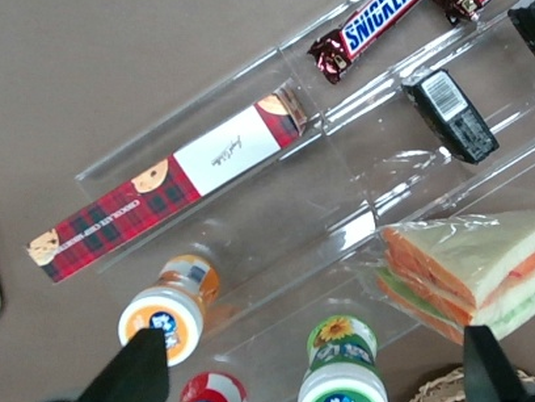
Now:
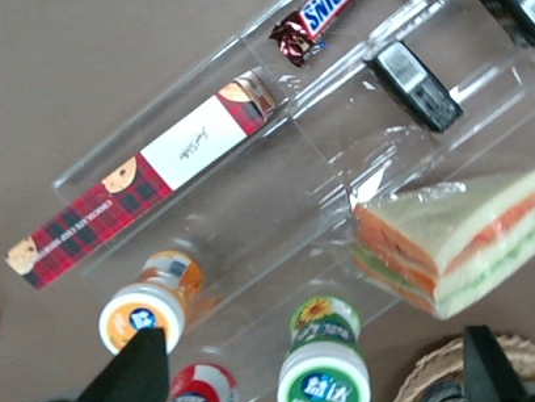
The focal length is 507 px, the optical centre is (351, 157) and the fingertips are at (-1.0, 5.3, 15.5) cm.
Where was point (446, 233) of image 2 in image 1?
[484, 267]
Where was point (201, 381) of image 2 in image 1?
[214, 390]
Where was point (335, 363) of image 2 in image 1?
[357, 385]
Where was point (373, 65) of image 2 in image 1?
[414, 90]
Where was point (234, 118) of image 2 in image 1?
[269, 130]
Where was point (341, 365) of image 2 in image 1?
[363, 388]
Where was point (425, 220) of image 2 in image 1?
[461, 251]
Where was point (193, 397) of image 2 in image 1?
out of view
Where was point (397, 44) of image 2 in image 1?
[441, 73]
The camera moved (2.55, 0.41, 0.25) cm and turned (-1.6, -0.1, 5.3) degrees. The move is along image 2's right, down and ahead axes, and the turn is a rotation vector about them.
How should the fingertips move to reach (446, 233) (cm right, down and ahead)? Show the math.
Same point in image 1: (484, 267)
Lens distortion: small
With the camera's turn undone = (484, 267) rotated by (1.6, 0.1, -5.3) degrees = (493, 240)
Parallax in x = 493 − 446 = 47 px
Pixels from centre = 493 − 351 = 142 px
Depth = (focal length × move right − pixels from centre × move ahead) / parallax = (507 × 2.55 − 142 × 0.25) / 47 = (1292.85 − 35.5) / 47 = 1257.35 / 47 = 26.8 cm
Right of the camera = (x − centre x) × depth / focal length = (446 − 351) × 26.8 / 507 = 5.0 cm
Down from the camera = (y − centre y) × depth / focal length = (233 − 157) × 26.8 / 507 = 4.0 cm
Offset = (right, down, depth) − fingertips = (5.0, 4.0, 26.8) − (-1.0, 5.3, 15.5) = (6.0, -1.3, 11.3) cm
Is that point where the fingertips would close? no
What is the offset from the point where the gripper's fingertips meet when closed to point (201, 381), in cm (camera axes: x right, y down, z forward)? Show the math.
Same point in image 1: (214, 390)
Lens distortion: small
With the camera's turn undone = (214, 390) rotated by (1.6, 0.1, -5.3) degrees = (238, 384)
Parallax in x = 238 − 201 = 37 px
Pixels from centre = 238 − 351 = -113 px
Depth = (focal length × move right − pixels from centre × move ahead) / parallax = (507 × 2.55 − (-113) × 0.25) / 37 = (1292.85 − (-28.25)) / 37 = 1321.1 / 37 = 35.7 cm
Right of the camera ≈ -10.7 cm
Down from the camera ≈ 15.9 cm
Offset = (right, down, depth) − fingertips = (-10.7, 15.9, 35.7) − (-1.0, 5.3, 15.5) = (-9.7, 10.6, 20.2) cm
Is that point where the fingertips would close? no
